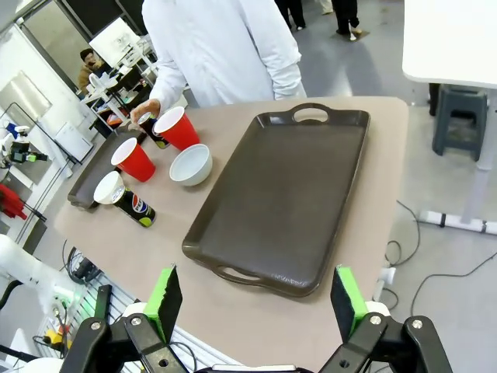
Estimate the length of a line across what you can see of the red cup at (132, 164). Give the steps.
Real span ≈ 7.6 cm
Opposite edges: (125, 171), (145, 152)
Apparent span = √((145 − 125)² + (171 − 152)²) = 28 px
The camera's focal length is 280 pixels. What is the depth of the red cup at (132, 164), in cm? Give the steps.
Distance = focal length × real span ÷ apparent span = 280 × 7.6 ÷ 28 = 76.0 cm
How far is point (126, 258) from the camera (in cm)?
63.1
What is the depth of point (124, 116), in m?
2.979
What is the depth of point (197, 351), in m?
0.550
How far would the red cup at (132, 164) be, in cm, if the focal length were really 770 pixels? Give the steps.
Distance = focal length × real span ÷ apparent span = 770 × 7.6 ÷ 28 = 209.0 cm
